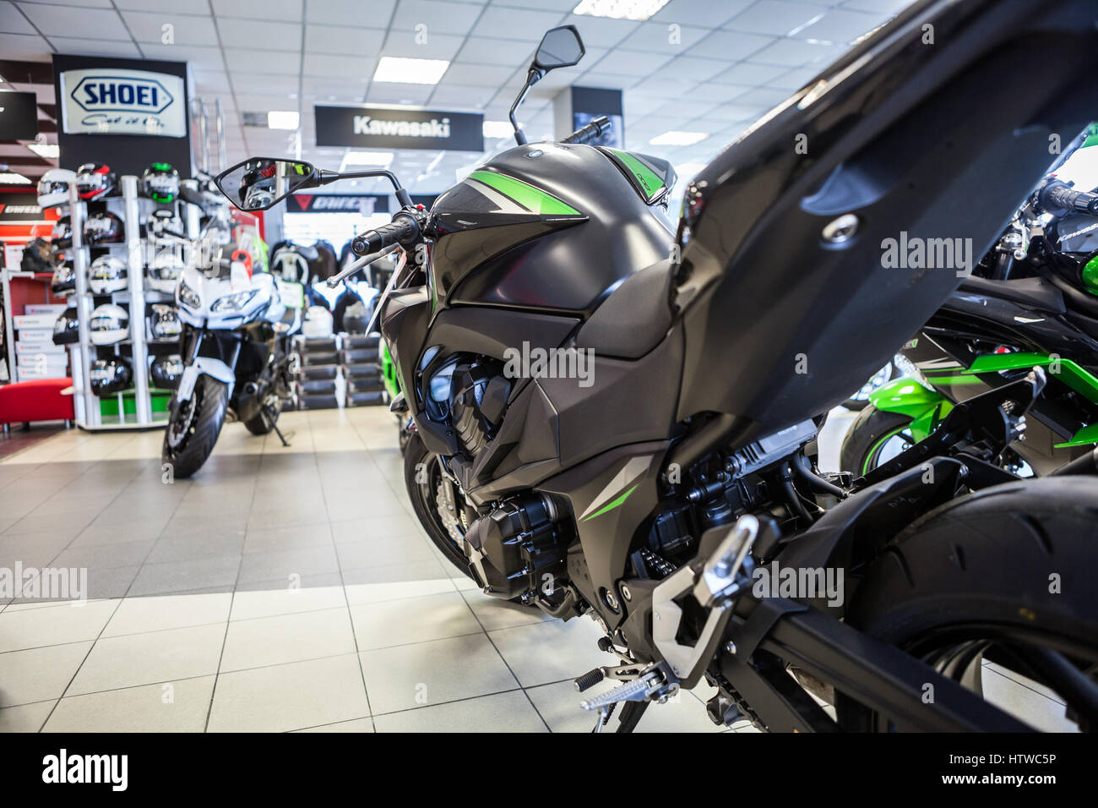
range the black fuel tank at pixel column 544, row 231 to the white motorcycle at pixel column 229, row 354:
3.37 metres
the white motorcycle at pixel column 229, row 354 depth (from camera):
4.76 metres
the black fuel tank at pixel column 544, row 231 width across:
0.36 metres
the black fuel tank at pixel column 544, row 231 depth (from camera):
1.87 metres
